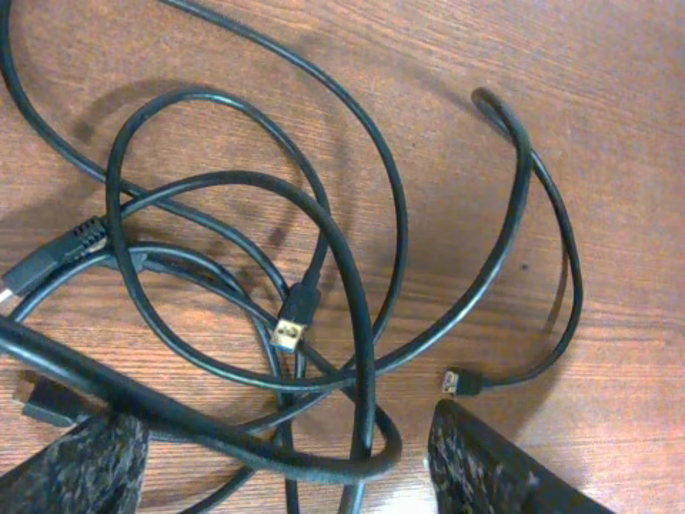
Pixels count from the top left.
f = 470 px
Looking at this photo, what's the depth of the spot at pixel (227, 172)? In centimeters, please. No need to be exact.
It's roughly 23 cm from the lens.
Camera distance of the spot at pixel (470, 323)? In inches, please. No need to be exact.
Roughly 12 in.
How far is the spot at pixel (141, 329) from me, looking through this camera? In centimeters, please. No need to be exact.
That's 21 cm.
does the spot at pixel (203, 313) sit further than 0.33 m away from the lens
Nope
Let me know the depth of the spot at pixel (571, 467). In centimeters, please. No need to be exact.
Roughly 33 cm.
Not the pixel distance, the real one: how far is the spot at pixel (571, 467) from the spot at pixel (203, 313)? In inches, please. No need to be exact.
They're about 11 in apart.
